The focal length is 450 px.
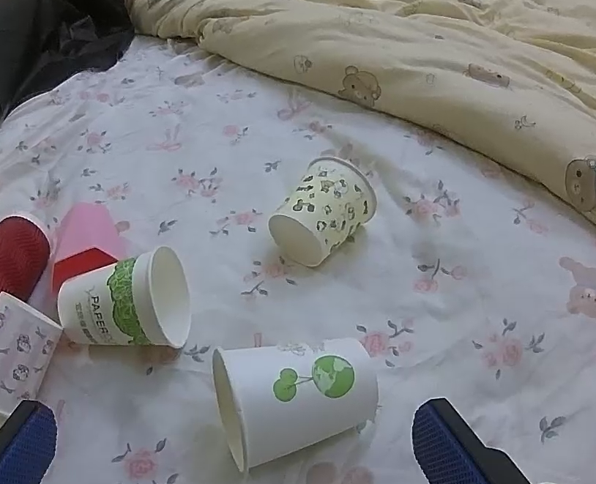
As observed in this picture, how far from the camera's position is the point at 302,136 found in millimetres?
519

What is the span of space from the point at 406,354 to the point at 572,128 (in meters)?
0.283

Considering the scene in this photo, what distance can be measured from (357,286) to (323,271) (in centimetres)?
3.1

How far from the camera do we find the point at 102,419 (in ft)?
0.886

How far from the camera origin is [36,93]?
665 mm

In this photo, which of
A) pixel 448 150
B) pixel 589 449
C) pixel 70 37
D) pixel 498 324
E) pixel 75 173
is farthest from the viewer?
pixel 70 37

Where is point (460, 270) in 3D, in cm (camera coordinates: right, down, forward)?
(13.1, 2.1, 34.6)

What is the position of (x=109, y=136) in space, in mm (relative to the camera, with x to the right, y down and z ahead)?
(-244, -143, 548)

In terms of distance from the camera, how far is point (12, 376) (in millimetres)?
238

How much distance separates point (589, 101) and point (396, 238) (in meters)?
0.328

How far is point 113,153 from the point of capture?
51.9 cm

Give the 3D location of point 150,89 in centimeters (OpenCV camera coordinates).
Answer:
(-22.0, -23.9, 64.3)

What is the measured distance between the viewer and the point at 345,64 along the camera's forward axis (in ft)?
1.719

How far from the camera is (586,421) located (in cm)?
23.6

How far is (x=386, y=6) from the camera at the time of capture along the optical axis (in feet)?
2.308

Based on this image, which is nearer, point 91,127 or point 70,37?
point 91,127

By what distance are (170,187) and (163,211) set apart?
0.131 ft

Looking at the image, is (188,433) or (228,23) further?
(228,23)

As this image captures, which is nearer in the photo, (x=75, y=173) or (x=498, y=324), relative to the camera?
(x=498, y=324)

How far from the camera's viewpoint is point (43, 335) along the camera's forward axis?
0.258m

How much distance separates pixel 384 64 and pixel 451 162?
147mm

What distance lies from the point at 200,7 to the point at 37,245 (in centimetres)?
57.3

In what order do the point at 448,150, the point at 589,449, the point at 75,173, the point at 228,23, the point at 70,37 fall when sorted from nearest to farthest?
the point at 589,449 → the point at 448,150 → the point at 75,173 → the point at 228,23 → the point at 70,37
